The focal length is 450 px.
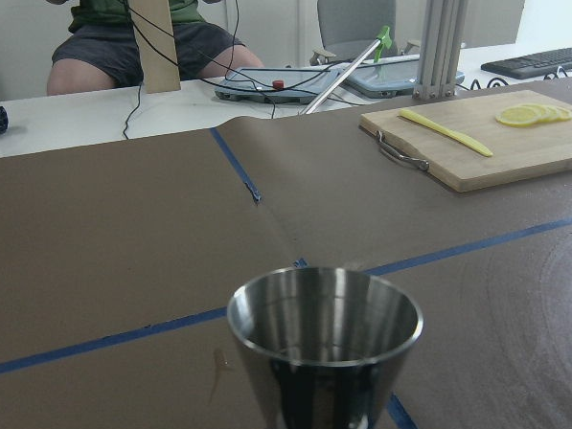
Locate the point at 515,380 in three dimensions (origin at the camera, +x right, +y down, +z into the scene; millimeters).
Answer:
(148, 107, 287)

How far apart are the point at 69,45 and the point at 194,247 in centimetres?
122.4

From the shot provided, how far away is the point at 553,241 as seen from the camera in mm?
417

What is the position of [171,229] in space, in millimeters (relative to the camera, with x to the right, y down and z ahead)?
(-115, 15, 444)

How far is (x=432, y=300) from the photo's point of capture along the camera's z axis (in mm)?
353

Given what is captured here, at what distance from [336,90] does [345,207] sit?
2.522 feet

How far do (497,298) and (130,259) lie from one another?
31.3 cm

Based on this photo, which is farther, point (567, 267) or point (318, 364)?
point (567, 267)

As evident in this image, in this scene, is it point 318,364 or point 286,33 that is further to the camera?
point 286,33

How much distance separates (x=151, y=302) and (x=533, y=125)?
22.11 inches

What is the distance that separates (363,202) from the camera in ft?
1.591

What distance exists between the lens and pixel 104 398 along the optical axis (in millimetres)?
279

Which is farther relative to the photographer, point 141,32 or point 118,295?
point 141,32

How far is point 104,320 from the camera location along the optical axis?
33.9 cm

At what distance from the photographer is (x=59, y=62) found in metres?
1.295

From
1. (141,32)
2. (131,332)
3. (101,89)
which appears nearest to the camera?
(131,332)

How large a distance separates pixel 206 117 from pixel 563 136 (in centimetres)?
71.8

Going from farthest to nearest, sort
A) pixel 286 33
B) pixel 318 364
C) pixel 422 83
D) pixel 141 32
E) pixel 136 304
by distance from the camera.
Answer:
pixel 286 33 > pixel 141 32 > pixel 422 83 > pixel 136 304 > pixel 318 364

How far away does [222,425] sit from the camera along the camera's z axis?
0.863 ft

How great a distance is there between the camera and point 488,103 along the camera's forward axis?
709 millimetres

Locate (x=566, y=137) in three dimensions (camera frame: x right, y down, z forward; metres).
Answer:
(0.369, -0.101, 0.588)

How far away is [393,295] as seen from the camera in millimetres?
202

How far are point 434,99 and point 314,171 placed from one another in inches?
13.20
